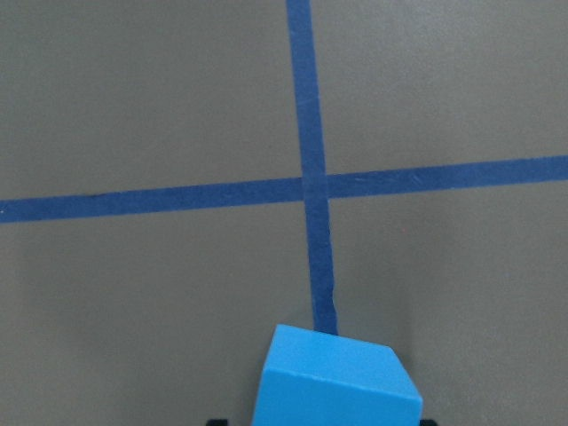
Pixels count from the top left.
Operator: What's the as-the-crow-flies distance from the spot at (243, 77) to the spot at (465, 126)?
[1] 67.2 centimetres [2] 9.5 centimetres [3] 35.0 centimetres [4] 18.2 centimetres
Robot: [2] 9.5 centimetres
Operator: For this image, determine the depth of the spot at (50, 128).
[1] 74.5 centimetres [2] 17.9 centimetres [3] 152.1 centimetres [4] 36.5 centimetres
Robot: [2] 17.9 centimetres
Operator: How far is the spot at (307, 307) to the spot at (543, 75)?
[1] 13.6 centimetres [2] 29.6 centimetres [3] 6.2 centimetres
Robot: [1] 13.6 centimetres
Operator: Give an estimate of the distance between the spot at (89, 259) and the spot at (50, 128).
[1] 3.2 centimetres [2] 6.0 centimetres [3] 1.7 centimetres [4] 0.9 centimetres
Robot: [2] 6.0 centimetres
Operator: What is the distance between the camera and the spot at (243, 77)?
[1] 17.4 centimetres [2] 8.9 centimetres
Robot: [1] 17.4 centimetres
Operator: Let me know the depth of the spot at (465, 126).
[1] 8.8 centimetres [2] 32.1 centimetres [3] 16.8 centimetres
Robot: [3] 16.8 centimetres
Operator: If I'm looking through this camera, how far away is the spot at (543, 75)?
[1] 16.7 centimetres [2] 7.6 centimetres
Robot: [1] 16.7 centimetres
Operator: How far from the camera would you say the spot at (424, 273) is?
[1] 34.2 centimetres [2] 16.9 centimetres
Robot: [2] 16.9 centimetres
